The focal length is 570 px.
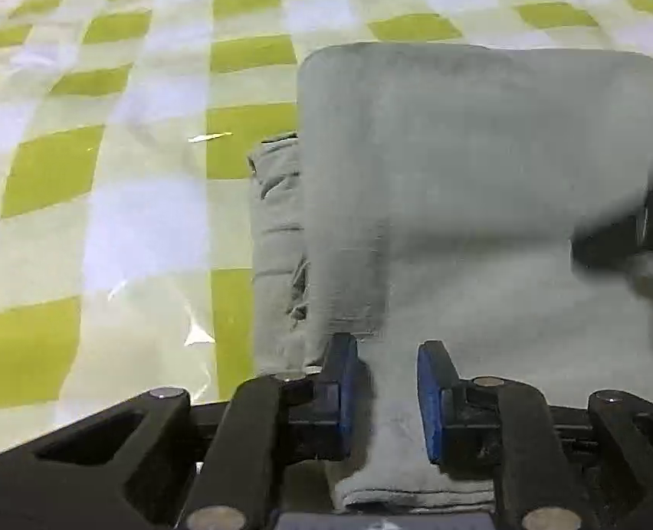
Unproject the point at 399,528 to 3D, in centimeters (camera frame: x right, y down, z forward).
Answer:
(0.8, 3.1, 6.2)

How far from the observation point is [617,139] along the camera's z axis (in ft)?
0.687

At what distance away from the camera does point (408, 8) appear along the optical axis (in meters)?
0.384

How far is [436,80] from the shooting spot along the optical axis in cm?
22.1

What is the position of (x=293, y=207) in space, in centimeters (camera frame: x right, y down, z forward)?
(-1.2, -2.1, 20.7)

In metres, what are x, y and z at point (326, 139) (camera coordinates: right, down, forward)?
(0.000, -0.046, 0.207)

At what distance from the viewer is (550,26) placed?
13.72 inches

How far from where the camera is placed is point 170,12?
430 mm

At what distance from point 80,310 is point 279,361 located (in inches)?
3.41

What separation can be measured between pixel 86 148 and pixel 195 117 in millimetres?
59

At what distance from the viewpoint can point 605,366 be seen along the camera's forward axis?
0.495 feet

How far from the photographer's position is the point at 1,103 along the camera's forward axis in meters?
0.323

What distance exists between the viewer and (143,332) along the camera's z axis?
19.4 cm

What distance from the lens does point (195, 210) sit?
232 mm

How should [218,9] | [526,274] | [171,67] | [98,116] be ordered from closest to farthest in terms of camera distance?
[526,274], [98,116], [171,67], [218,9]

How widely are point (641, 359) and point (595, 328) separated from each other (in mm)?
17

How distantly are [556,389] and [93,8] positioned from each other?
50.2 centimetres

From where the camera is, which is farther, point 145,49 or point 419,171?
point 145,49

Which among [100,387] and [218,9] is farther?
[218,9]

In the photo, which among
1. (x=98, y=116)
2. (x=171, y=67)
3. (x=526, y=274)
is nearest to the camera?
(x=526, y=274)

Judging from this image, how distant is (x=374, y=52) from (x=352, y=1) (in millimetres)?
199

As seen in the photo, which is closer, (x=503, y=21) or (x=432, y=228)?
(x=432, y=228)

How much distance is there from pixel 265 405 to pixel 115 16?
0.450m
